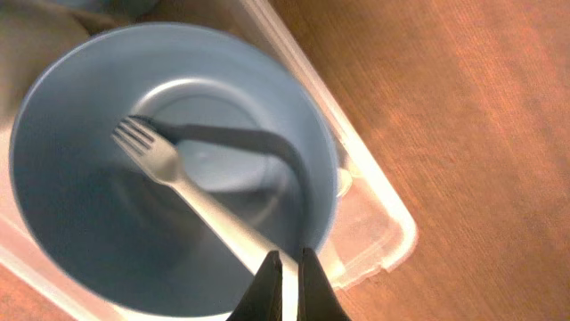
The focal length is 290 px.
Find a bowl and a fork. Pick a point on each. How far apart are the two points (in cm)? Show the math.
Bowl: at (175, 74), depth ~ 18.4 cm
Fork: at (147, 147), depth ~ 19.7 cm
Difference across the image ~ 5.2 cm
Depth difference = 19.7 - 18.4 = 1.3 cm
Distance = sqrt(difference across the image**2 + depth difference**2) = sqrt(5.2**2 + 1.3**2) = 5.4 cm
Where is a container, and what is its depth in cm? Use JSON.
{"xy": [377, 245], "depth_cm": 18.0}
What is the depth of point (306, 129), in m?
0.170
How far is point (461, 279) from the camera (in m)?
0.303
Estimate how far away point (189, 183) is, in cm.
19.1
